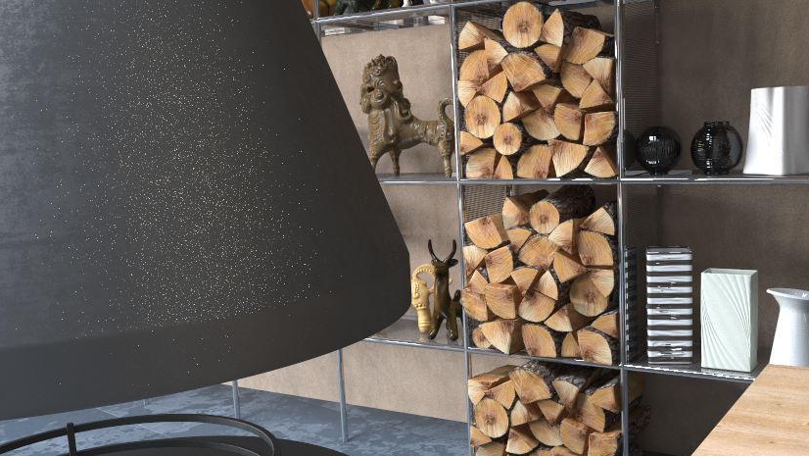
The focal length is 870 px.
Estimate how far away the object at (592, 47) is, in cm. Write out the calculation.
Edge pixels: (563, 53), (615, 53)
Physical size ≈ 16.3 cm
Size in the image = 615 - 563 = 52 px
Distance = focal length · physical size / size in the image = 870 · 16.3 / 52 = 272.7 cm
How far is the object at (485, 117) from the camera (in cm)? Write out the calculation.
Edge pixels: (483, 95), (483, 139)
Physical size ≈ 14.8 cm
Size in the image = 139 - 95 = 44 px
Distance = focal length · physical size / size in the image = 870 · 14.8 / 44 = 292.6 cm
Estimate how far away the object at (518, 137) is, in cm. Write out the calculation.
Edge pixels: (492, 142), (540, 142)
Physical size ≈ 15.7 cm
Size in the image = 540 - 492 = 48 px
Distance = focal length · physical size / size in the image = 870 · 15.7 / 48 = 284.6 cm
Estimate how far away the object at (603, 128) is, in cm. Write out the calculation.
Edge pixels: (583, 128), (618, 128)
Physical size ≈ 10.9 cm
Size in the image = 618 - 583 = 35 px
Distance = focal length · physical size / size in the image = 870 · 10.9 / 35 = 270.9 cm
